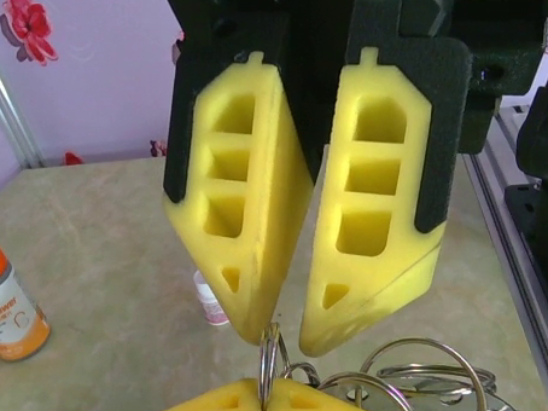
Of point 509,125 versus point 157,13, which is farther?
point 157,13

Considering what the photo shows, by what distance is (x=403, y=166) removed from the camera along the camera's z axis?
9.8cm

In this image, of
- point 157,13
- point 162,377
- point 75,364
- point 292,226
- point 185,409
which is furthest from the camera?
point 157,13

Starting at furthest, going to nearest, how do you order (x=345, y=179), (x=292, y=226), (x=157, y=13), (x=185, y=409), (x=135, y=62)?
(x=135, y=62), (x=157, y=13), (x=292, y=226), (x=345, y=179), (x=185, y=409)

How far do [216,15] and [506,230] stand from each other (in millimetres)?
429

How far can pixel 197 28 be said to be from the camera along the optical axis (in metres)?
0.129

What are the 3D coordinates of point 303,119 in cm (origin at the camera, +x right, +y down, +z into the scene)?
(0.8, -2.4, 13.6)

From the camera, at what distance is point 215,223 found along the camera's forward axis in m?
0.116

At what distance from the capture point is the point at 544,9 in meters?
0.119

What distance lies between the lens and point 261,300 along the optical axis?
10.9 cm

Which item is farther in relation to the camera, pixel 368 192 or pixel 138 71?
pixel 138 71

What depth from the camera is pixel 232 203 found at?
11.2 cm

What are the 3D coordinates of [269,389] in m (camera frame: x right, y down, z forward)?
(-0.001, 0.033, 0.082)

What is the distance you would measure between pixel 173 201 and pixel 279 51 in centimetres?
4.3

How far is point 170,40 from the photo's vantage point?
712mm

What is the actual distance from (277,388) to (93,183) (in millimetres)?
700

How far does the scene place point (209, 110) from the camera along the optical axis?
0.372 ft

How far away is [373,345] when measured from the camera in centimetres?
38.2

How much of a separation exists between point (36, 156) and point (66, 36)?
23.5 centimetres

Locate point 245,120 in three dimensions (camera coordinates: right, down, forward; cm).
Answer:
(-0.7, -2.1, 11.8)

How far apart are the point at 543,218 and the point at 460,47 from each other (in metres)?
0.369

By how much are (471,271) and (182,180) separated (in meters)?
0.385

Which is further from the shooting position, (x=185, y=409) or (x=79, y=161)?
(x=79, y=161)
